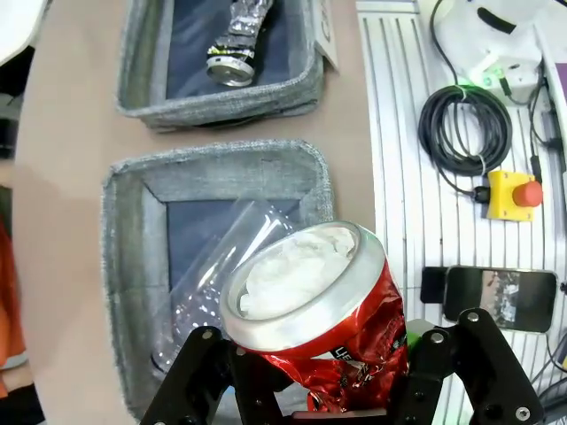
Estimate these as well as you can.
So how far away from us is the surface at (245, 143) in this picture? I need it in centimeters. 27.7 cm
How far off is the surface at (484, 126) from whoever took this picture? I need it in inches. 17.3 in
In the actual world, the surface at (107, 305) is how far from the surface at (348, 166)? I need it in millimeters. 293 mm
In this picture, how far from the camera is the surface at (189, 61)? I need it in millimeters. 376 mm
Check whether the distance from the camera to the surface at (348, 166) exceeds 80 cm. no
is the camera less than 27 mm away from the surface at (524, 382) no
